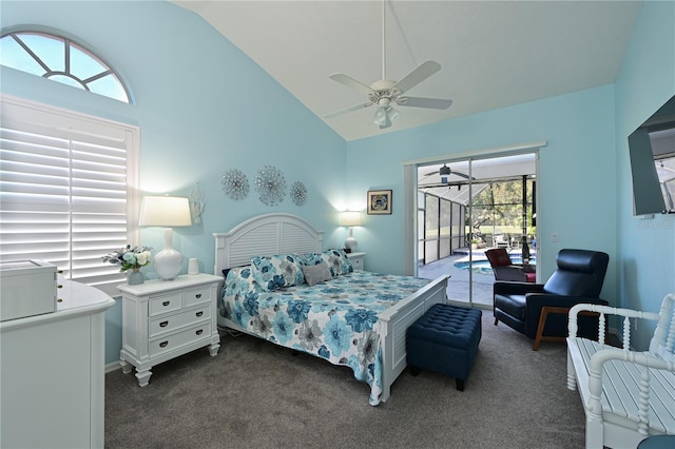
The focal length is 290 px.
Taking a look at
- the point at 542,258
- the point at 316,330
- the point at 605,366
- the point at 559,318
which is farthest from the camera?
the point at 542,258

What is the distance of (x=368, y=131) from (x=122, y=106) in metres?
3.68

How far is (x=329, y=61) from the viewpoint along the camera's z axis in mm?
3711

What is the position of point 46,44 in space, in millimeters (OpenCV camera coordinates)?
(-2418, -1496, 2387)

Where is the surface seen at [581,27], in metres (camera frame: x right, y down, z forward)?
(2.42, -1.95, 2.84)

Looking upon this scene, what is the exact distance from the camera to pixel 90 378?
124 cm

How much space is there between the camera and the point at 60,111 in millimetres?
2320

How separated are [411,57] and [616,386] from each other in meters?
3.48

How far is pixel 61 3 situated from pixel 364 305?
358cm

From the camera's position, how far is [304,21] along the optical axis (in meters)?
3.22

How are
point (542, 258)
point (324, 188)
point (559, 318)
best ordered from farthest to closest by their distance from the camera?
1. point (324, 188)
2. point (542, 258)
3. point (559, 318)

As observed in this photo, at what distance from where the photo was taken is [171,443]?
176 cm

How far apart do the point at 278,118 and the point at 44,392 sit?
3866 millimetres

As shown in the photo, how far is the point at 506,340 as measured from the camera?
323cm

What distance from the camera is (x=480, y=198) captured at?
15.0 feet

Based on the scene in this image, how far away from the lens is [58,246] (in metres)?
2.34

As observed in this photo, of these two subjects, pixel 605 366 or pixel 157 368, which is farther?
pixel 157 368

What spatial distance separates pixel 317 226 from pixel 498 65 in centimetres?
337

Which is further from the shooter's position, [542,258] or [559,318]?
[542,258]

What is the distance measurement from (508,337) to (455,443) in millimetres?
2012

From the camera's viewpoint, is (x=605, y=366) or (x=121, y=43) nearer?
(x=605, y=366)

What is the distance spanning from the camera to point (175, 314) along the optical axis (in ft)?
8.43

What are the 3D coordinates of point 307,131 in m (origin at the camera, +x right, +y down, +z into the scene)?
(-0.50, -1.55, 4.77)
